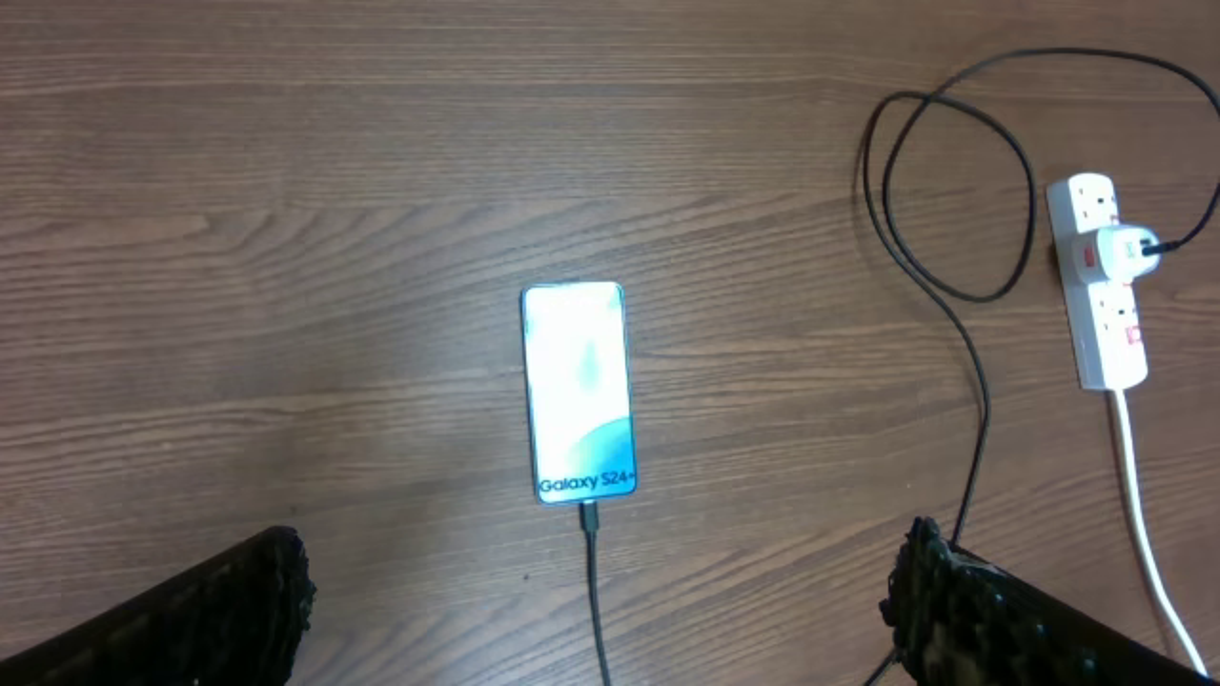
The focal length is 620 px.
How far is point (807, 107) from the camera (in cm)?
53.7
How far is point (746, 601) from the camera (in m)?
0.485
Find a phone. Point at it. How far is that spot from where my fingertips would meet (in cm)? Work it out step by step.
Where the fingertips would meet: pixel (605, 563), depth ≈ 9.5 cm
Phone: pixel (574, 313), depth ≈ 45.5 cm
Ahead = object depth − fingertip depth = 45.5 − 9.5 = 36.0 cm
Right of the fingertips ≈ -2.6 cm
Down from the fingertips ≈ -5.6 cm
Distance = √(ahead² + right² + down²) = √(36.0² + (-2.6)² + (-5.6)²) = 36.5 cm
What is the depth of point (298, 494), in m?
0.404
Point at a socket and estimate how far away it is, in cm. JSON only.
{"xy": [1081, 199], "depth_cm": 58.3}
